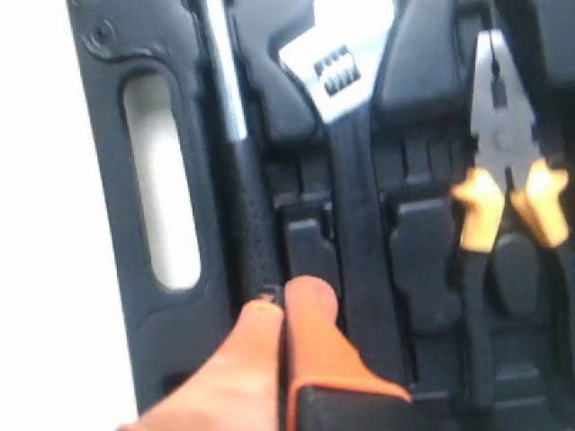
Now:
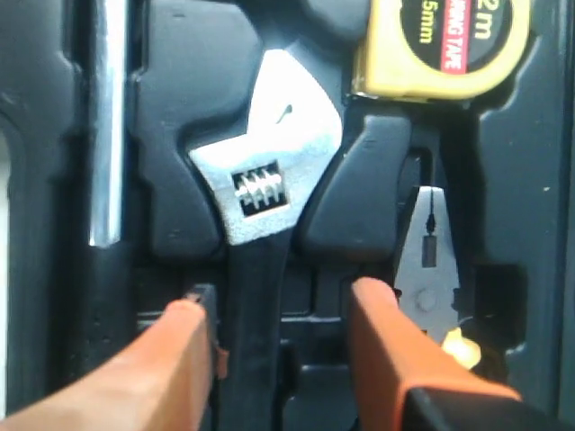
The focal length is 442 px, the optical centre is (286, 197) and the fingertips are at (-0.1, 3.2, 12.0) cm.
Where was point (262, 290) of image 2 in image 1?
[355, 153]
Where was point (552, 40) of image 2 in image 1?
out of view
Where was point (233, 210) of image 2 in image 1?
[320, 94]
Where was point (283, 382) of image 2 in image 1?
[388, 227]
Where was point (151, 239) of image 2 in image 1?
[268, 129]
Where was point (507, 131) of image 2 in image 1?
out of view
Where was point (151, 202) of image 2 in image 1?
[262, 103]
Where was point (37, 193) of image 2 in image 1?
[189, 109]
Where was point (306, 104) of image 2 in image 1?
out of view
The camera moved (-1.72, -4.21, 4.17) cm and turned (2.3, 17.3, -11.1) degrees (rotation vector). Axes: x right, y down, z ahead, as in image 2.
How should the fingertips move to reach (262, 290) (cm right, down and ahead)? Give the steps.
Same point in image 1: (355, 153)
Lens distortion: small
With the camera's turn undone = (355, 153) rotated by (-2.3, -17.3, 11.1) degrees = (227, 172)
Parallax in y = 172 - 290 = -118 px
Pixels from centre = 172 - 197 = -25 px
Depth = (focal length * move down - pixels from centre * move ahead) / parallax = (442 * (-4.21) - (-25) * 4.17) / (-118) = (-1860.82 - (-104.25)) / (-118) = -1756.57 / (-118) = 14.9 cm
Right of the camera = (x - centre x) * depth / focal length = (262 - 286) * 14.9 / 442 = -0.8 cm
Down from the camera = (y - centre y) * depth / focal length = (290 - 197) * 14.9 / 442 = 3.1 cm
From the fingertips = (right, down, depth) - fingertips = (-0.8, 3.1, 14.9) - (-0.1, 3.2, 12.0) = (-0.7, -0.1, 2.9) cm
Between the fingers? no
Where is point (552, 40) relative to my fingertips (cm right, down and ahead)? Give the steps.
Same point in image 1: out of view, so can't triangulate
Estimated depth ~ 15.9 cm
Right of the camera ~ 9.5 cm
Down from the camera ~ -5.5 cm
From the fingertips = (right, down, depth) - fingertips = (9.5, -5.5, 15.9) - (-0.1, 3.2, 12.0) = (9.6, -8.7, 3.9) cm
Between the fingers? no
